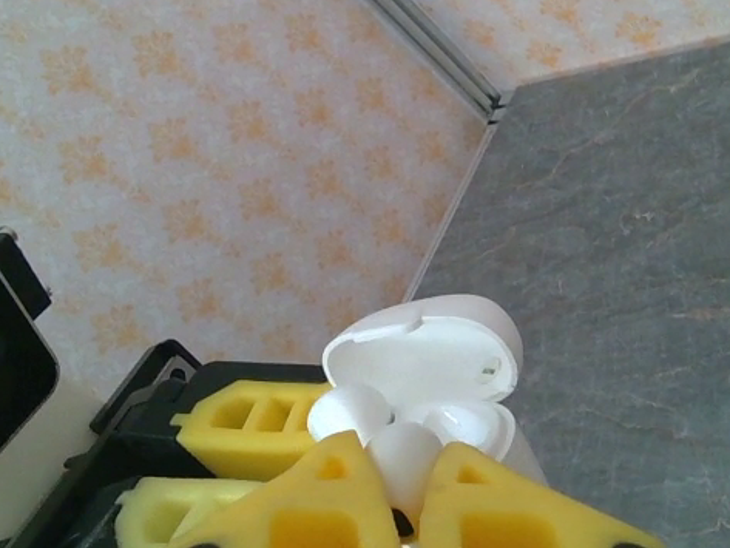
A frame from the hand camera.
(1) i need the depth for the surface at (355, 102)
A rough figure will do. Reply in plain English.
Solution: I'd estimate 83 centimetres.
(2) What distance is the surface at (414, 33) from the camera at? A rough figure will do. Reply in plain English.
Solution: About 84 centimetres.
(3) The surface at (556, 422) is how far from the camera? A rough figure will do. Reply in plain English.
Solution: Roughly 54 centimetres from the viewpoint.
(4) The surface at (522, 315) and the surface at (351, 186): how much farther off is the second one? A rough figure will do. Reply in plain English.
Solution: The surface at (351, 186) is farther by 21 centimetres.
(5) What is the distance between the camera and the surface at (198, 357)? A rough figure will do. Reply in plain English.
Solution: It's 75 centimetres away.
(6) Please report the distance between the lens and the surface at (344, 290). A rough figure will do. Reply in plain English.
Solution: I'd say 84 centimetres.
